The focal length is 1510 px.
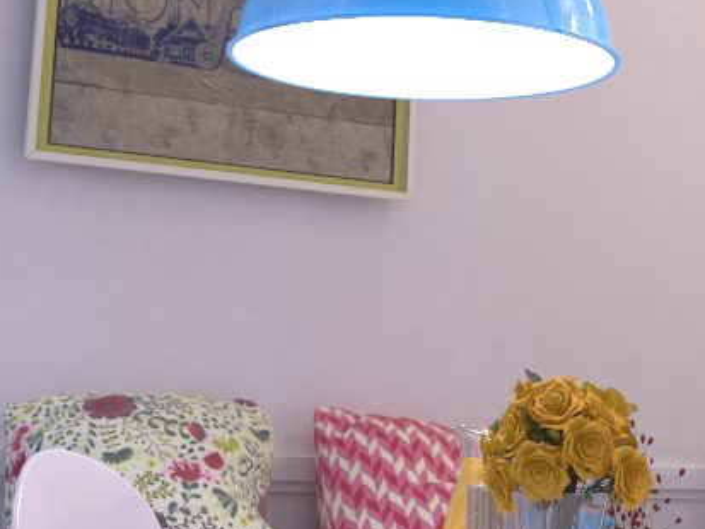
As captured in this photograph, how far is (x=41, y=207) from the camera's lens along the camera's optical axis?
3.32 metres

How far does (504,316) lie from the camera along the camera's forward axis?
3.89 metres

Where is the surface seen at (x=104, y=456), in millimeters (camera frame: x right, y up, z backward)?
(-490, -377, -3015)

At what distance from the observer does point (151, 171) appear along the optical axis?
3377 mm

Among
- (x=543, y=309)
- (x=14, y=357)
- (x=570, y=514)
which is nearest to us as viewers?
(x=570, y=514)

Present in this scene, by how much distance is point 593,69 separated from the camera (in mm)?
2260

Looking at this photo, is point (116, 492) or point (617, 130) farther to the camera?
point (617, 130)

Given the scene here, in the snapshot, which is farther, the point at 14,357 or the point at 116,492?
the point at 14,357

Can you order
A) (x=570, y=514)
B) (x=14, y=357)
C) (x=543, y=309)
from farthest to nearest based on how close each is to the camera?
1. (x=543, y=309)
2. (x=14, y=357)
3. (x=570, y=514)

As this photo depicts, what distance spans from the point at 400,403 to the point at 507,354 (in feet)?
1.11

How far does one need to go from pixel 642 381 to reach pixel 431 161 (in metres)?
0.85

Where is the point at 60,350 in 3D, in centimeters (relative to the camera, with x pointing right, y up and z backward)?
(-64, -19, -333)

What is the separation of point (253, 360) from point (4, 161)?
0.74m

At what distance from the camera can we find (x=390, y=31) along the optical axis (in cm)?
244

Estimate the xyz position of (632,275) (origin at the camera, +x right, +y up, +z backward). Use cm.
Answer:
(74, -3, -408)

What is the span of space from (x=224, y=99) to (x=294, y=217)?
0.34 m

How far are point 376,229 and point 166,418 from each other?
2.74 ft

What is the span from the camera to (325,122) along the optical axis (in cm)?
360

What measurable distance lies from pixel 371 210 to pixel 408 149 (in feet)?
0.58

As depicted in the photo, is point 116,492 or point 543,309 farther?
point 543,309

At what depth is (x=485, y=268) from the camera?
387cm

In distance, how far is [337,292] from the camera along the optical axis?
3661 millimetres

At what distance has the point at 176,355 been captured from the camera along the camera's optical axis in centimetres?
346
